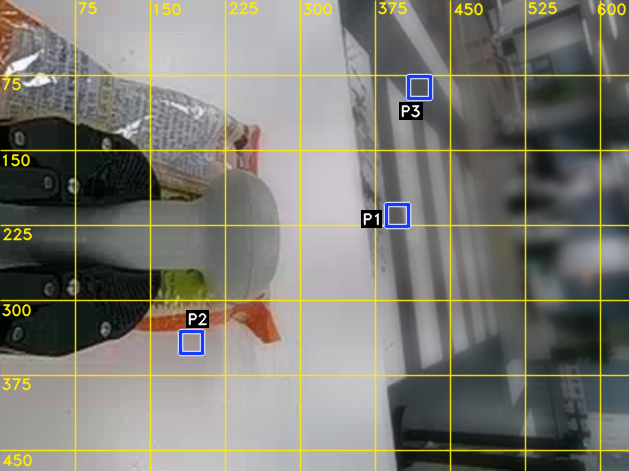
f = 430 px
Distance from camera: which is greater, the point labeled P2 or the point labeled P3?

the point labeled P3

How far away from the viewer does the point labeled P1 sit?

3.09 metres

